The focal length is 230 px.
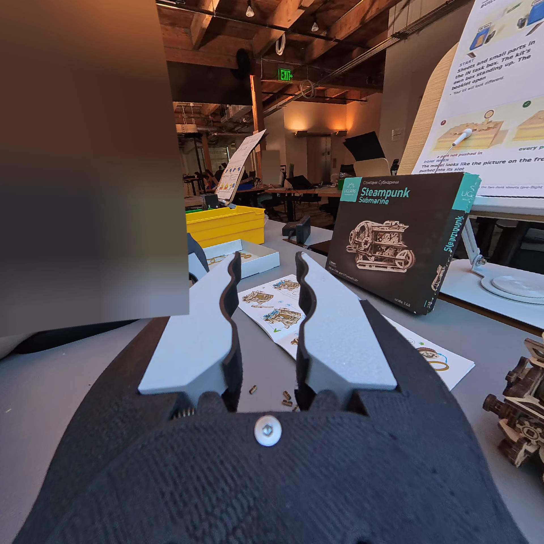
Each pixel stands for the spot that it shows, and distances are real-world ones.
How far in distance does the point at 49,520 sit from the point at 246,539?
0.120 ft

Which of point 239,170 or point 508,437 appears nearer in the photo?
point 508,437

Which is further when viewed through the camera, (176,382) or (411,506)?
(176,382)

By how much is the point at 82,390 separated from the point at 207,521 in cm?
29.4

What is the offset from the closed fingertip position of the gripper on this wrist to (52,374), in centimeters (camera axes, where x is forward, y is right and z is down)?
(11.7, -25.8, 13.4)

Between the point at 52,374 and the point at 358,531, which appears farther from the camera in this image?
the point at 52,374

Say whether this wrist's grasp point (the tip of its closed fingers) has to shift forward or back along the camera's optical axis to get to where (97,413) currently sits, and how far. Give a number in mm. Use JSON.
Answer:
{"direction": "back", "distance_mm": 96}

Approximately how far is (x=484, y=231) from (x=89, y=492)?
210.5 centimetres

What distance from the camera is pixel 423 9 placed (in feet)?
11.54

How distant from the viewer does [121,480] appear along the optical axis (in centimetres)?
4.3

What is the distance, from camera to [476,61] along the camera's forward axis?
0.29 meters

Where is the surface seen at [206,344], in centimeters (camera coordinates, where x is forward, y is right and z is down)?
(7.4, -2.1, 2.4)

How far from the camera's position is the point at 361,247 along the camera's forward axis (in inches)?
14.55

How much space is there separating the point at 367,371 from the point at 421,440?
0.060 feet

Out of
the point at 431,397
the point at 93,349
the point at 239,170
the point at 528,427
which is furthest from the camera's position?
the point at 239,170

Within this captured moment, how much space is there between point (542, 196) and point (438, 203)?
0.09 m

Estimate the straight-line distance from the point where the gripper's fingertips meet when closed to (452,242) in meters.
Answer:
0.23

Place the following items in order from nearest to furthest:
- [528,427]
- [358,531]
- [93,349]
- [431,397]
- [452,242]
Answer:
[358,531]
[431,397]
[528,427]
[452,242]
[93,349]

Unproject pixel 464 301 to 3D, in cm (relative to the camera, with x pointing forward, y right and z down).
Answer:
(32.0, 27.0, 4.1)

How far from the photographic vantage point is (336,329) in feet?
0.26

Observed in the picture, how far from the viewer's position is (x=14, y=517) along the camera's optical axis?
0.15 metres

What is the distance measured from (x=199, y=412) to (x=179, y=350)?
0.071 ft

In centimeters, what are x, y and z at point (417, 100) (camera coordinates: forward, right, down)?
(396.7, 252.4, -298.7)

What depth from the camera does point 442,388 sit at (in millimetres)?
62

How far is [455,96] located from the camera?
31.3cm

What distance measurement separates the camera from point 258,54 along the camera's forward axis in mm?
4483

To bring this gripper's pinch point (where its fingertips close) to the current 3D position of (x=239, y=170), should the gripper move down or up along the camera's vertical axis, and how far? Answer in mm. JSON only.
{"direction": "up", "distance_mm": 548}
